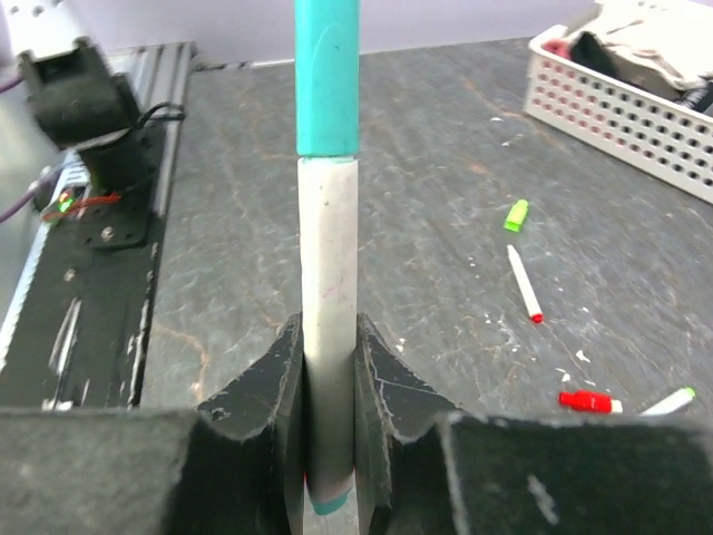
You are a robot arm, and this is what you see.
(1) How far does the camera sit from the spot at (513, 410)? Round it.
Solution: 0.36 metres
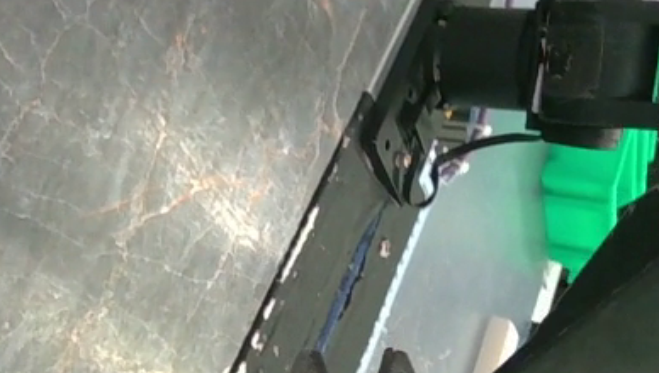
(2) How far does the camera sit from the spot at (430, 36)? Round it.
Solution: 0.46 metres
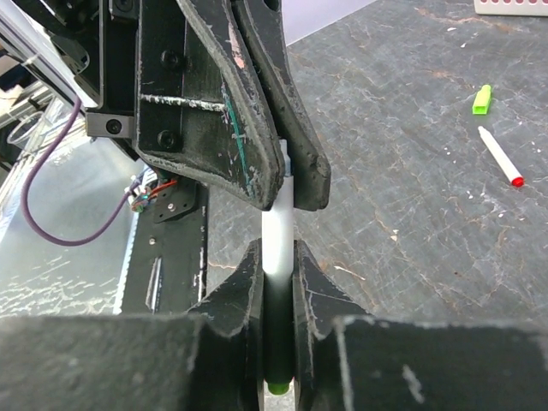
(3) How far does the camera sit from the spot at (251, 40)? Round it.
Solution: 0.12 metres
